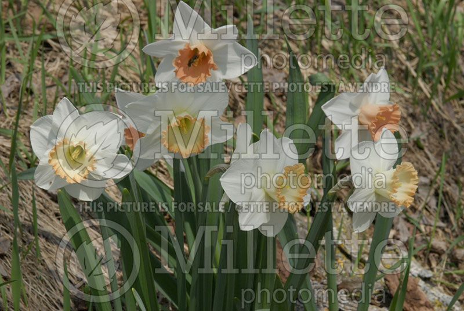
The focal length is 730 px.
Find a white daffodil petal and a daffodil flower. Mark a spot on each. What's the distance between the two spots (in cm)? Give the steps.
White daffodil petal: at (97, 131), depth ≈ 65.5 cm
Daffodil flower: at (177, 124), depth ≈ 65.4 cm
Difference across the image ≈ 7.2 cm
Depth difference = 65.5 − 65.4 = 0.1 cm
Total distance = √(difference across the image² + depth difference²) = √(7.2² + 0.1²) = 7.2 cm
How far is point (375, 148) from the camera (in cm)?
66.8
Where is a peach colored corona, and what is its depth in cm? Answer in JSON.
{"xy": [186, 136], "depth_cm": 65.9}
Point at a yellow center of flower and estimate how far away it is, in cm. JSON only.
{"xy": [292, 188], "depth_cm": 63.3}
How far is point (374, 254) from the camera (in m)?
0.756
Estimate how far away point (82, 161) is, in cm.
64.7
